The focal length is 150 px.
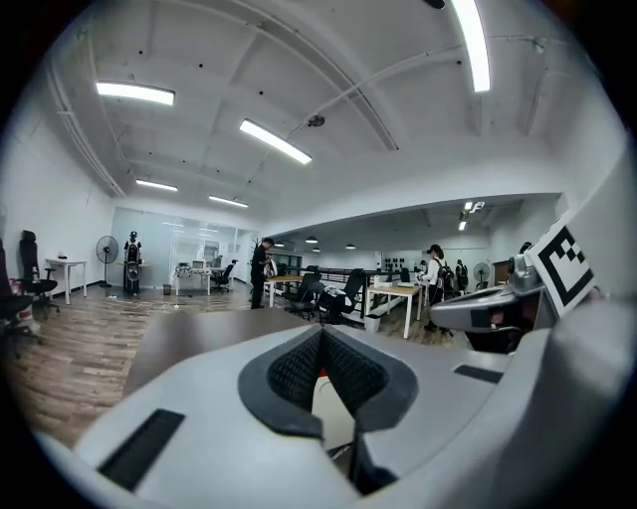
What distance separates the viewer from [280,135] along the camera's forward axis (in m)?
2.39

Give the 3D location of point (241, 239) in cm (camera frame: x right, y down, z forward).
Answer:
(-285.5, -54.7, 524.0)

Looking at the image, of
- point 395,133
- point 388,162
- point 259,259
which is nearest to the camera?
point 395,133

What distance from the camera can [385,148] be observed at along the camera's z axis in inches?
94.81

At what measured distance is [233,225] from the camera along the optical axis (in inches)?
187.64

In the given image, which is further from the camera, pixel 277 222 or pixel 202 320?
pixel 277 222

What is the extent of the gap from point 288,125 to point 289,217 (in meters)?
2.49

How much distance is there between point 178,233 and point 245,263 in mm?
2520

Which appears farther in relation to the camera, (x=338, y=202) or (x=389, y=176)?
(x=338, y=202)

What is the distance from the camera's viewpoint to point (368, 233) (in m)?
4.80

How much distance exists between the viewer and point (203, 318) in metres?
0.66

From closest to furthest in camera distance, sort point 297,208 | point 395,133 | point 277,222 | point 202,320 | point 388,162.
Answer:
point 202,320
point 395,133
point 388,162
point 297,208
point 277,222

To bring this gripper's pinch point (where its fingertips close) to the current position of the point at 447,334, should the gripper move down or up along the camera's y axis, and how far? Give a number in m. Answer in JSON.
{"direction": "down", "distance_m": 1.269}

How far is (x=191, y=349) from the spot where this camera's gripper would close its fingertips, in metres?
0.60

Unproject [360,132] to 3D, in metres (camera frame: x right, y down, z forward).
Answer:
(0.757, -2.142, 2.174)

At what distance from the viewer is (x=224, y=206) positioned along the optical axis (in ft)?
14.77

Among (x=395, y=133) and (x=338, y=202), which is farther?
(x=338, y=202)

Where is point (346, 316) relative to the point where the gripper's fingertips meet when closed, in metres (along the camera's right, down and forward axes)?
(0.547, 1.156, 2.612)

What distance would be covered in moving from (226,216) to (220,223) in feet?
1.04

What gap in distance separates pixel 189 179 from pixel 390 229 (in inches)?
258.30

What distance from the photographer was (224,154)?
2832mm

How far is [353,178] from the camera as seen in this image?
9.404ft

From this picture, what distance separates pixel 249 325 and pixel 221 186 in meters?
5.11

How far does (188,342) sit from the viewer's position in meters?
0.41

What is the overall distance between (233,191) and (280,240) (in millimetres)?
2380

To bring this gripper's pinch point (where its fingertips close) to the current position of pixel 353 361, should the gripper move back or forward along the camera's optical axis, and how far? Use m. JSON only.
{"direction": "back", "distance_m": 0.034}

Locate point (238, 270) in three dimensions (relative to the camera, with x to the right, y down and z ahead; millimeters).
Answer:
(-3091, 672, 5427)
